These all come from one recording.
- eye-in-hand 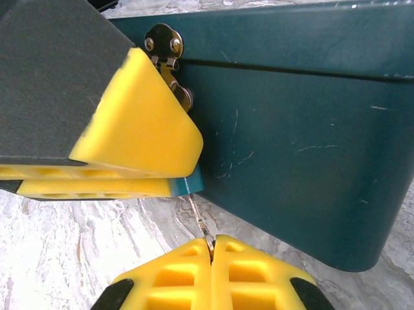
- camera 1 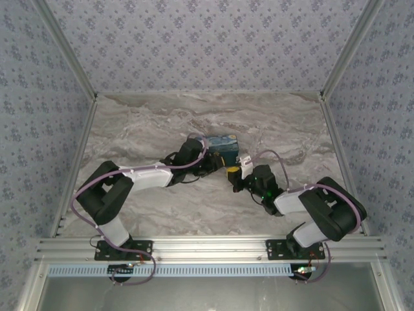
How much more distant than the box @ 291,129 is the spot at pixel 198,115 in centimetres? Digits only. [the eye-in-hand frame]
2.4

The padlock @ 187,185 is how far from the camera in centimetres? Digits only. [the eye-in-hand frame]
9.7

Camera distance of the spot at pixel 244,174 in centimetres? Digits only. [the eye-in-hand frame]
10.1

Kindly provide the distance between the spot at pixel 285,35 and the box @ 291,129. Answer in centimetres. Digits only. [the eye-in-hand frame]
2.7

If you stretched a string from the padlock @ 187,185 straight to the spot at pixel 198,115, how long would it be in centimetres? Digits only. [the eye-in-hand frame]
2.9

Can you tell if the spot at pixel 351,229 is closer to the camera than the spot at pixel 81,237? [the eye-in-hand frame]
yep

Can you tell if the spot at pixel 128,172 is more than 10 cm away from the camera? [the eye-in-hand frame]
nope

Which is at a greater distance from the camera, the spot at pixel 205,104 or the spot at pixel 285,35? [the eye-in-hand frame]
spot at pixel 205,104

